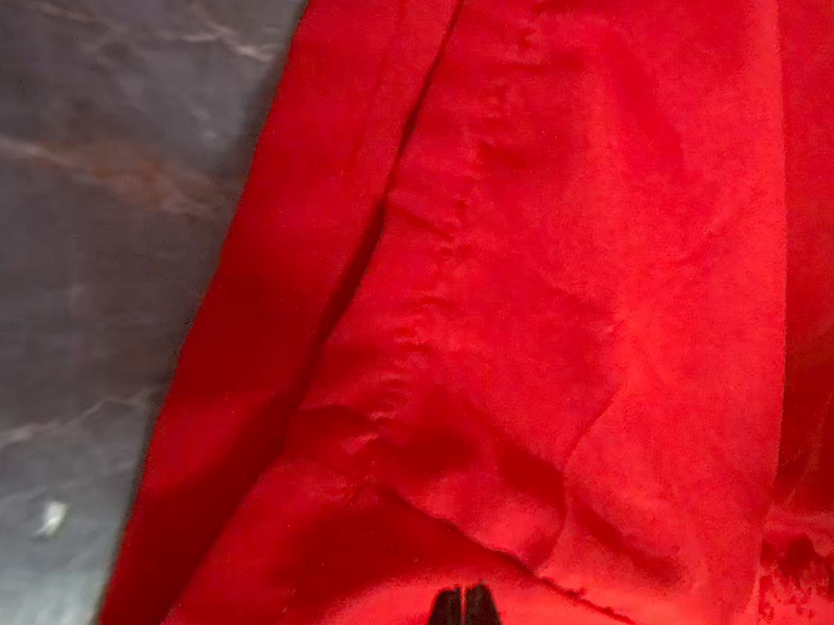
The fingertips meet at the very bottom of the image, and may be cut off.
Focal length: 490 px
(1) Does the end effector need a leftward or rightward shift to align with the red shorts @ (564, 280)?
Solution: Right, as far as I can tell.
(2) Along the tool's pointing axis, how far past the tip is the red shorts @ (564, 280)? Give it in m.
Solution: Something like 0.068 m.
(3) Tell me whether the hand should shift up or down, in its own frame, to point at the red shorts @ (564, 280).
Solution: Move the gripper up.
